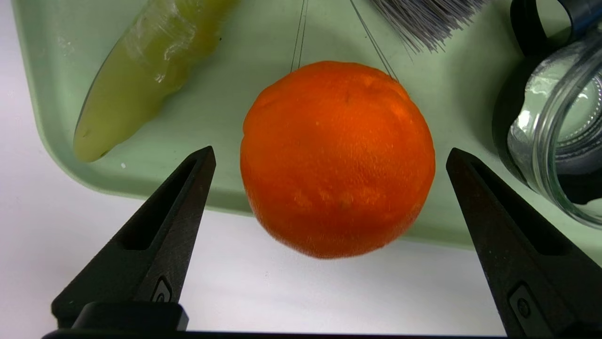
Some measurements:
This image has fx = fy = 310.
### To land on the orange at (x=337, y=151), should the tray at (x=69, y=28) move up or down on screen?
down

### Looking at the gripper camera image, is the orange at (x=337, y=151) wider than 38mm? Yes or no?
yes

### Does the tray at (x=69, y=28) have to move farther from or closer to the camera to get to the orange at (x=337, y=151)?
closer

